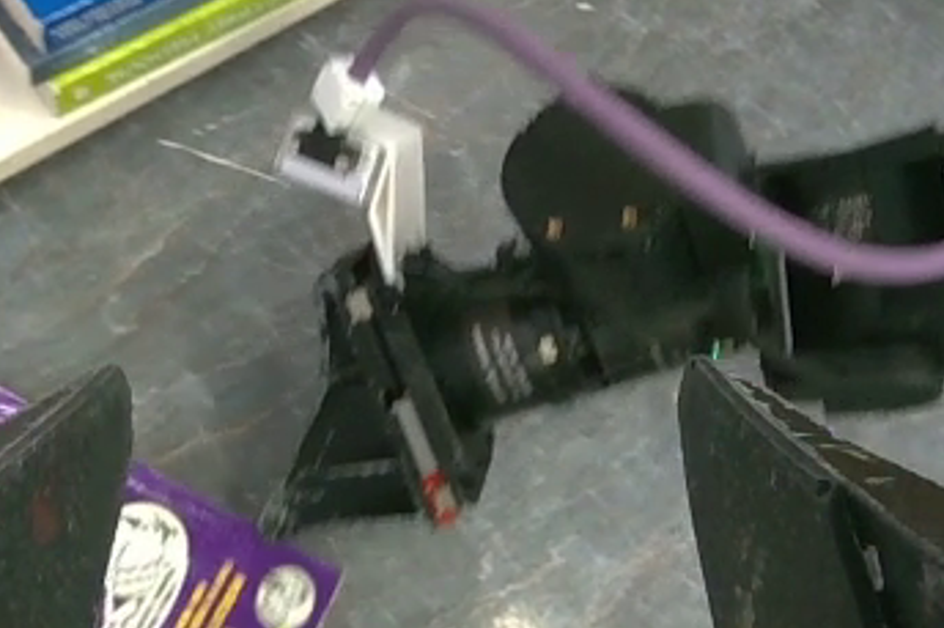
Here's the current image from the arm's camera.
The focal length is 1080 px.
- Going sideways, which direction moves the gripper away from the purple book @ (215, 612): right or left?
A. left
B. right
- B.
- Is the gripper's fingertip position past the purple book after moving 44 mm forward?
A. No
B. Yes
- A.
